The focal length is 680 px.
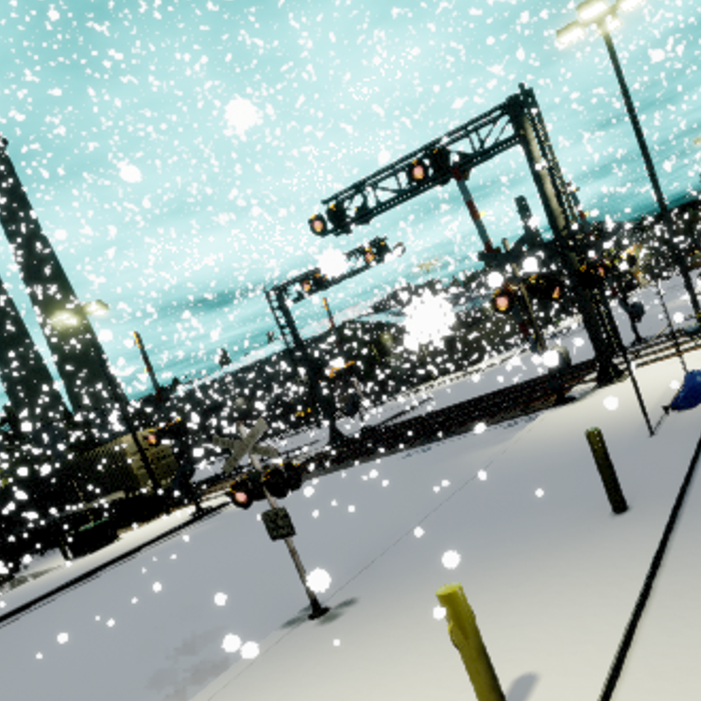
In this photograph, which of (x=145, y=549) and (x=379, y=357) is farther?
(x=379, y=357)

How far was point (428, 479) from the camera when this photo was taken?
57.7 feet

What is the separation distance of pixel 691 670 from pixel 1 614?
2206 cm

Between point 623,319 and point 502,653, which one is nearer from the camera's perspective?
point 502,653

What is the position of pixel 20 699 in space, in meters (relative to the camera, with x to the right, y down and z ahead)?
(-5.56, 6.12, 12.53)

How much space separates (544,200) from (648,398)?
741 cm

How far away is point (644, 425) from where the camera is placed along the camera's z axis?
1245 cm

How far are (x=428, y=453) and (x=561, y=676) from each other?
1694 centimetres

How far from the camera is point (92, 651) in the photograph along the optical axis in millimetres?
13918

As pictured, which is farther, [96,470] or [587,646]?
[96,470]

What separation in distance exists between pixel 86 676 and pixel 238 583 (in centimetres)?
325

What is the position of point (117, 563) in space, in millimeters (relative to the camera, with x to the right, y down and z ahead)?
(-7672, 7434, 24561)

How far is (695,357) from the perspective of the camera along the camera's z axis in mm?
17992

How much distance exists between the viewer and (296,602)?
11.4 meters

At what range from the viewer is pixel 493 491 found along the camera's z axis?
12.2 m

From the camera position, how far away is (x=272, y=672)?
7.99 m

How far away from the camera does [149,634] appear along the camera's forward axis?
13.4m

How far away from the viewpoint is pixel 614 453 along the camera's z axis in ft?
37.2

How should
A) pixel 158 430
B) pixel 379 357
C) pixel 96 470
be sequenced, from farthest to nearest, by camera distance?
pixel 379 357 → pixel 96 470 → pixel 158 430

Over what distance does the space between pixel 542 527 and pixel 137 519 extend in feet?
98.0

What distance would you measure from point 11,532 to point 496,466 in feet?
116

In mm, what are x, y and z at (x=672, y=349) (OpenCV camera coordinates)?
(10961, -34, 21591)

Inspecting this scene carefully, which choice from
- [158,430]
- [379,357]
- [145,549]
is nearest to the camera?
[145,549]
